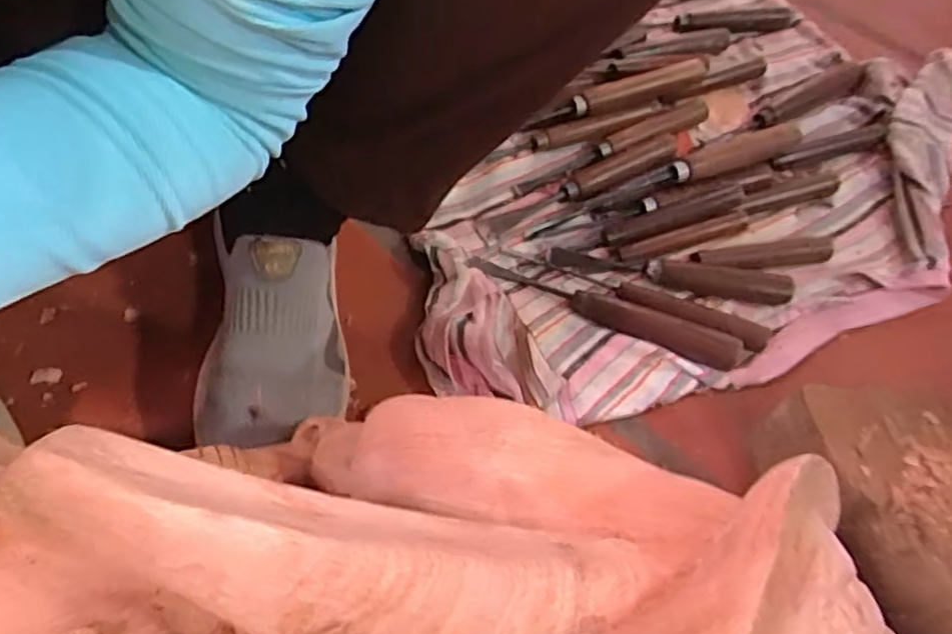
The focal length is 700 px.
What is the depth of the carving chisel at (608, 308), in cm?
47.7
